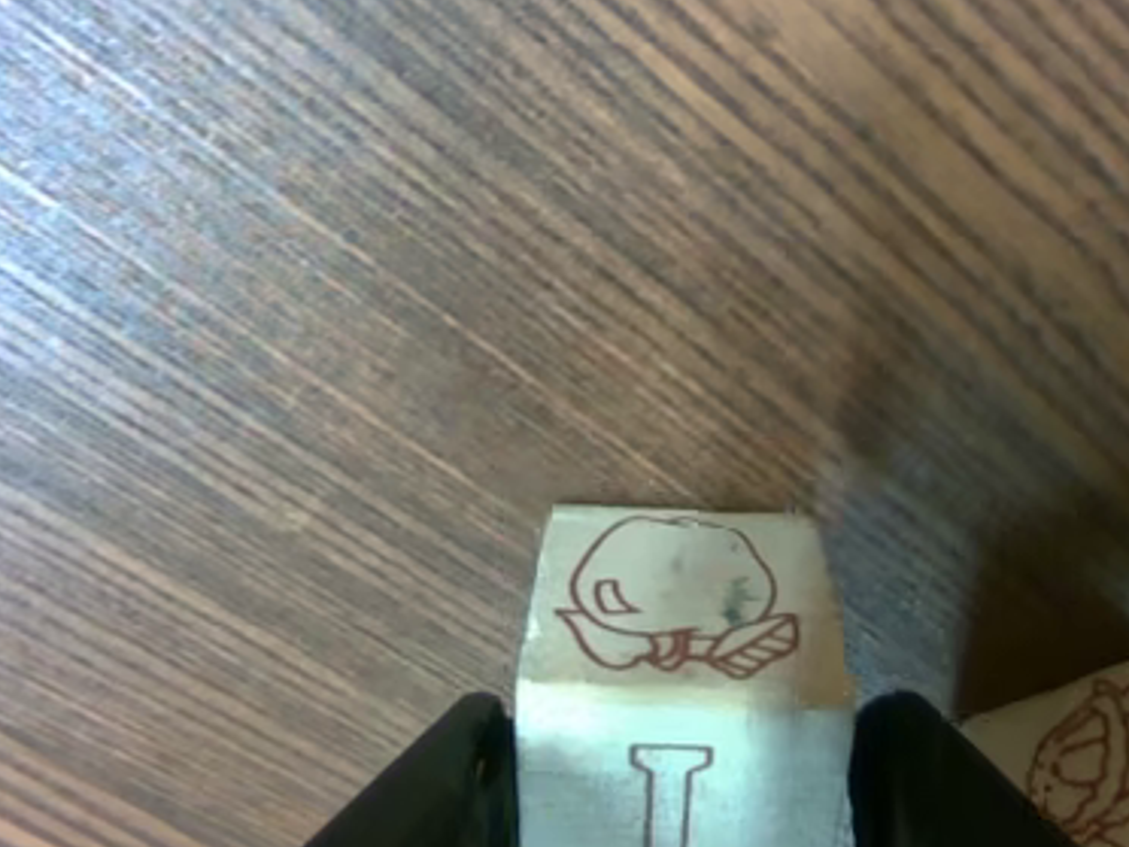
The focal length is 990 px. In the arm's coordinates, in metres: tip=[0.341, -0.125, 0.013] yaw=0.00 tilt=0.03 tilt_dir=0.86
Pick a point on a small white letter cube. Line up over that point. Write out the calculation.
Small white letter cube: at (675, 666)
Spot straight below the gripper: (693, 746)
Offset right in the picture ≈ -0.001 m
Offset up in the picture ≈ 0.011 m
Picture right, in the arm's axes = (cos(yaw), sin(yaw)) = (cos(0.00), sin(0.00)) = (1.000, 0.000)
Picture up, in the arm's axes = (-sin(yaw), cos(yaw)) = (0.000, 1.000)
Move = offset right × picture right + offset up × picture up = -0.001 × (1.000, 0.000) + 0.011 × (0.000, 1.000) = (-0.001, 0.011) m
Goal = tip + move = (0.341, -0.125) + (-0.001, 0.011) = (0.340, -0.114) m
Length of the move = √((-0.001)² + 0.011²) = 0.011 m
Lined up before the move (within 0.02 m)? 0.011 < 0.02, so yes
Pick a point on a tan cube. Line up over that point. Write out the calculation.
Tan cube: at (1109, 772)
Spot straight below the gripper: (693, 746)
Offset right in the picture ≈ 0.048 m
Offset up in the picture ≈ -0.013 m
Picture right, in the arm's axes = (cos(yaw), sin(yaw)) = (cos(0.00), sin(0.00)) = (1.000, 0.000)
Picture up, in the arm's axes = (-sin(yaw), cos(yaw)) = (0.000, 1.000)
Move = offset right × picture right + offset up × picture up = 0.048 × (1.000, 0.000) + (-0.013) × (0.000, 1.000) = (0.048, -0.013) m
Goal = tip + move = (0.341, -0.125) + (0.048, -0.013) = (0.389, -0.138) m
Length of the move = √(0.048² + (-0.013)²) = 0.050 m
Lined up before the move (within 0.02 m)? 0.050 ≥ 0.02, so no
